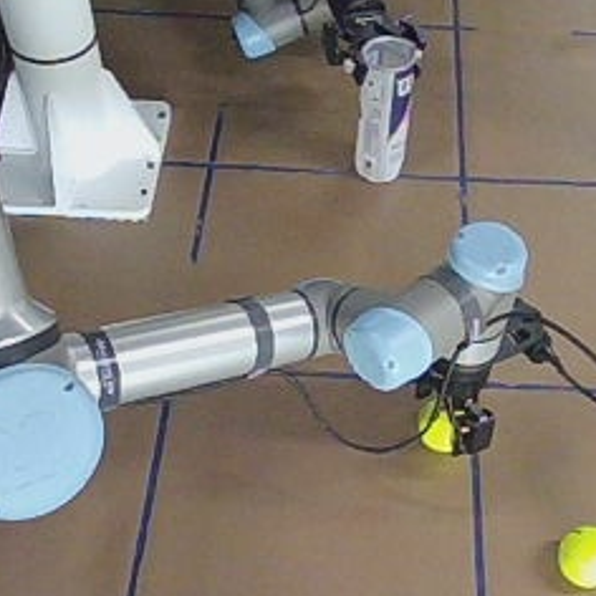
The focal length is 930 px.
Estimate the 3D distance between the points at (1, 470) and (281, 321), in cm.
36.7
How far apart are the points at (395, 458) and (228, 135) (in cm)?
65.8
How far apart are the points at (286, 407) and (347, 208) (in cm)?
38.0
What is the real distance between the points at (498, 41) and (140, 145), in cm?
69.7
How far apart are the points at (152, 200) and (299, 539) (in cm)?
60.4
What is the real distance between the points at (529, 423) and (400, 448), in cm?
17.3
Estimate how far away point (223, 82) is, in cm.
159.7
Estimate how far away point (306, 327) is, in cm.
94.4
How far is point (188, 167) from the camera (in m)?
1.475
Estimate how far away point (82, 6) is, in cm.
123.4
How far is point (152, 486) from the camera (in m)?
1.150
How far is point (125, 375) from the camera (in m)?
0.848
